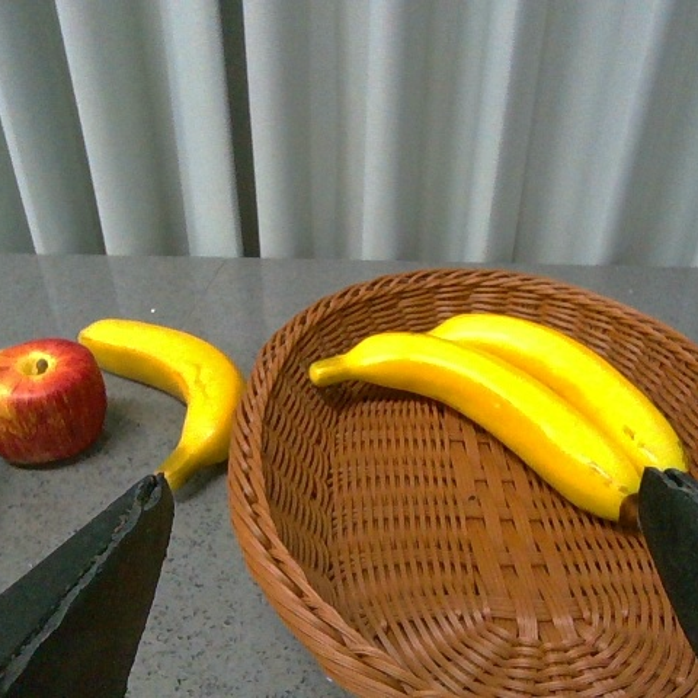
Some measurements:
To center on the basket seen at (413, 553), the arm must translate right.
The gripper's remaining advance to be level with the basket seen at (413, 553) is 11.5 centimeters.
